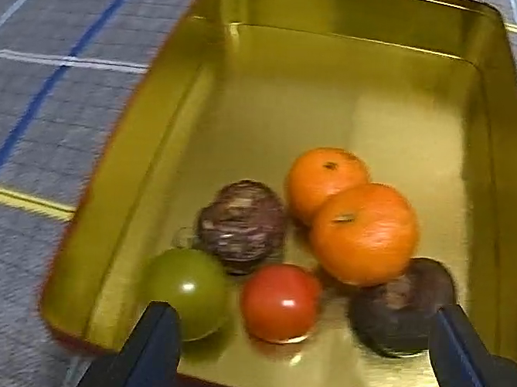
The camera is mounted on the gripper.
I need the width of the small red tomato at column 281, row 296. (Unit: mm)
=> A grasp on the small red tomato at column 281, row 296 requires a jaw opening of about 29 mm.
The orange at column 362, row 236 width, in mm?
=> The width of the orange at column 362, row 236 is 40 mm.
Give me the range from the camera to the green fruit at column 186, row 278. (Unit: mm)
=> The green fruit at column 186, row 278 lies at roughly 168 mm from the camera.
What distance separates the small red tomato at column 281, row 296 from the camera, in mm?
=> From the lens, the small red tomato at column 281, row 296 is about 172 mm away.
